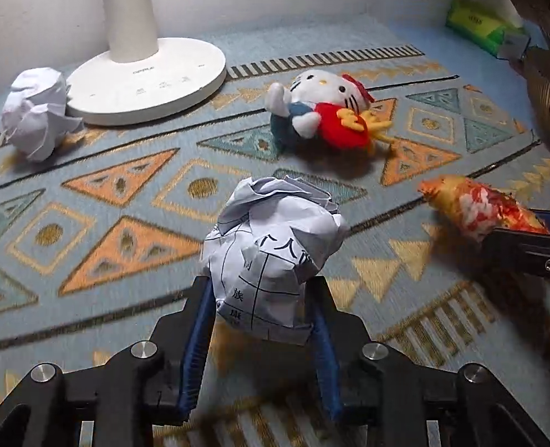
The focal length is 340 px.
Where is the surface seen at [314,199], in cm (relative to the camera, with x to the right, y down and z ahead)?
(1.4, -0.8, 11.6)

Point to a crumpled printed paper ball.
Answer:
[272,244]

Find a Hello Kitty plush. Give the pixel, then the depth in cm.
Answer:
(322, 108), 20.1 cm

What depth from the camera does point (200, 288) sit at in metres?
0.105

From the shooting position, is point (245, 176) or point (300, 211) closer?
point (300, 211)

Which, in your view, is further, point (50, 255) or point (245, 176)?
point (245, 176)

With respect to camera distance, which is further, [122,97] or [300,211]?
[122,97]

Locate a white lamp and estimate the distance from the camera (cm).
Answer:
(144, 80), 25.2 cm

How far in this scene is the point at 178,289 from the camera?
0.512ft

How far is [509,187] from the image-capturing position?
21.6cm

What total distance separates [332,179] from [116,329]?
0.150 meters

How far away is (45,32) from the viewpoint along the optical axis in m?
0.267

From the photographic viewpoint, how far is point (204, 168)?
0.690 ft

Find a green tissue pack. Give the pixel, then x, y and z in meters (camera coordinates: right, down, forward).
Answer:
[485,25], at (0.355, -0.316, 0.411)

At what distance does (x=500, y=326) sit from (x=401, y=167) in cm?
12.5

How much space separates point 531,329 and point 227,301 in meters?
0.168

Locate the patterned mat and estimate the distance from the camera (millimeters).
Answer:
[50, 238], 167 millimeters

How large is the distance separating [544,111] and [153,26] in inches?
15.04

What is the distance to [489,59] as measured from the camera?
1.338ft

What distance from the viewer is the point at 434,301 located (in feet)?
0.514

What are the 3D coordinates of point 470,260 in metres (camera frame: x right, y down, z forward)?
(0.113, 0.023, 0.173)

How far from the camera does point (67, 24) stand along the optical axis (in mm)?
274
